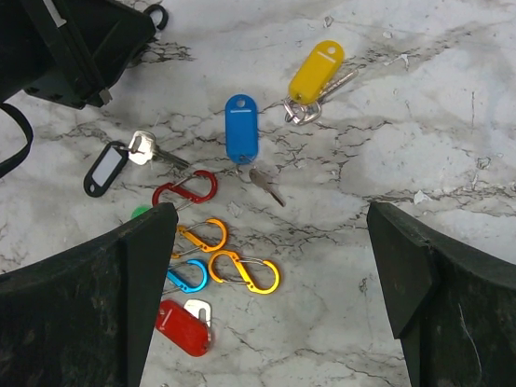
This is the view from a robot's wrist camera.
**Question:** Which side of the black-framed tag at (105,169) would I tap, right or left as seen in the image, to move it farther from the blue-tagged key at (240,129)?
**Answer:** right

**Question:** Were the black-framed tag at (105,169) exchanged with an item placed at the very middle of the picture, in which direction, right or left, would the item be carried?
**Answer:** left

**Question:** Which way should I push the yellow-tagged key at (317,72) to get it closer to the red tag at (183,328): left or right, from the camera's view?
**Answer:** left

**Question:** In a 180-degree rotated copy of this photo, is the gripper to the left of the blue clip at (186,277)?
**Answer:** yes

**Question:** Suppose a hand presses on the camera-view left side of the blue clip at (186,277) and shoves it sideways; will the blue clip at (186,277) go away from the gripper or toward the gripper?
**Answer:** toward the gripper

